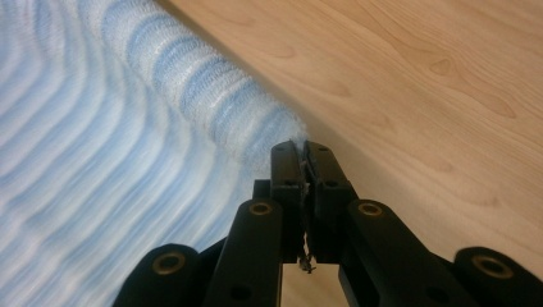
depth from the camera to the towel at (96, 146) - 7.6 in
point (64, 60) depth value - 8.1 in
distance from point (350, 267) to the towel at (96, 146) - 7.5 in
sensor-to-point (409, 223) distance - 7.0 in
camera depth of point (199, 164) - 7.2 in
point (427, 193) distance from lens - 7.1 in
